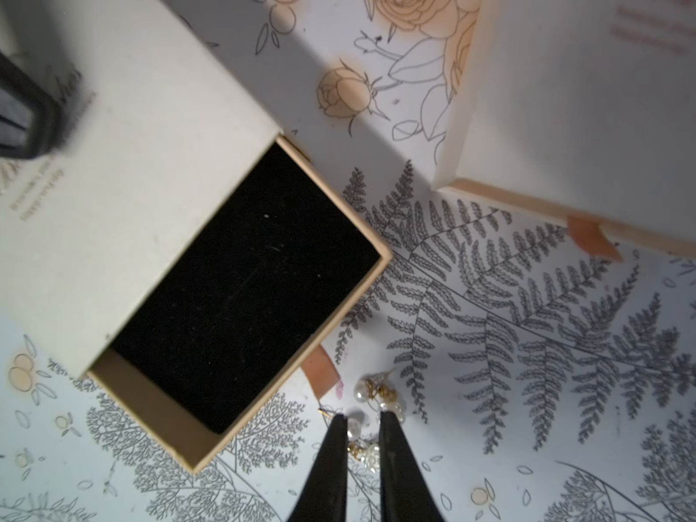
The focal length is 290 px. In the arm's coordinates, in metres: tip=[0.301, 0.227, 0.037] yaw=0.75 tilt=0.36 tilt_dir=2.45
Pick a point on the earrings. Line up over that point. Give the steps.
Earrings: at (379, 392)
Going straight down, the gripper lands at: (364, 390)
Gap right in the picture ≈ 0.006 m
Gap up in the picture ≈ 0.000 m
Picture right, in the arm's axes = (cos(yaw), sin(yaw)) = (cos(0.75), sin(0.75)) = (0.732, 0.682)
Picture up, in the arm's axes = (-sin(yaw), cos(yaw)) = (-0.682, 0.732)
Move = gap right × picture right + gap up × picture up = 0.006 × (0.732, 0.682) + 0.000 × (-0.682, 0.732) = (0.004, 0.004) m
Target = tip + move = (0.301, 0.227) + (0.004, 0.004) = (0.305, 0.231) m
Length of the move = √(0.004² + 0.004²) = 0.006 m
Already lined up (within 0.02 m)? 0.006 < 0.02, so yes
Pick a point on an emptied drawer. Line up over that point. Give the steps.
Emptied drawer: at (246, 290)
Going straight down, the gripper lands at: (364, 390)
Gap right in the picture ≈ -0.039 m
Gap up in the picture ≈ 0.042 m
Picture right, in the arm's axes = (cos(yaw), sin(yaw)) = (cos(0.75), sin(0.75)) = (0.732, 0.682)
Picture up, in the arm's axes = (-sin(yaw), cos(yaw)) = (-0.682, 0.732)
Move = gap right × picture right + gap up × picture up = -0.039 × (0.732, 0.682) + 0.042 × (-0.682, 0.732) = (-0.057, 0.004) m
Target = tip + move = (0.301, 0.227) + (-0.057, 0.004) = (0.244, 0.231) m
Length of the move = √((-0.057)² + 0.004²) = 0.057 m
Already lined up (within 0.02 m)? 0.057 ≥ 0.02, so no
